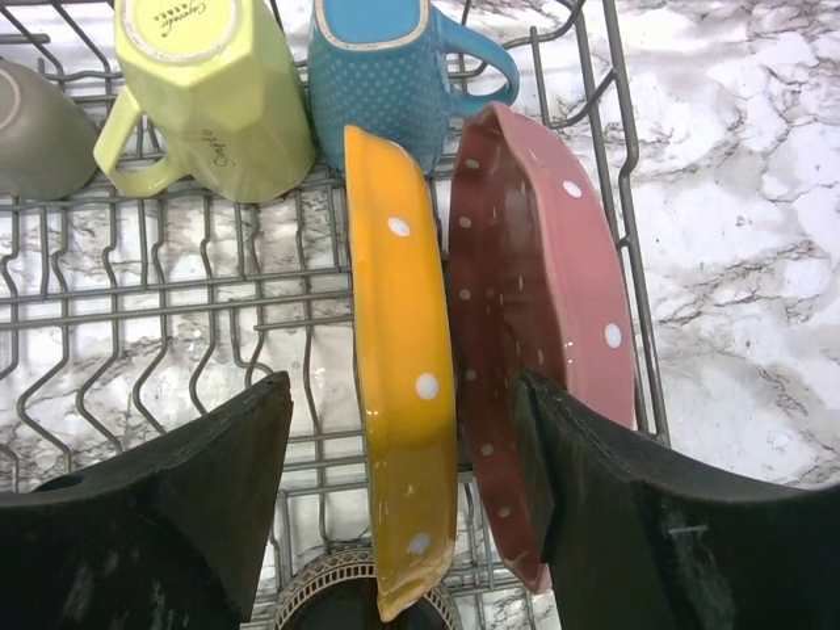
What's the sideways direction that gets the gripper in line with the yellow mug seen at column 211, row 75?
left
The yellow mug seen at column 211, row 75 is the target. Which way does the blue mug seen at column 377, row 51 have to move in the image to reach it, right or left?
left
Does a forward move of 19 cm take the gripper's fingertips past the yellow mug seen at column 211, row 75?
yes
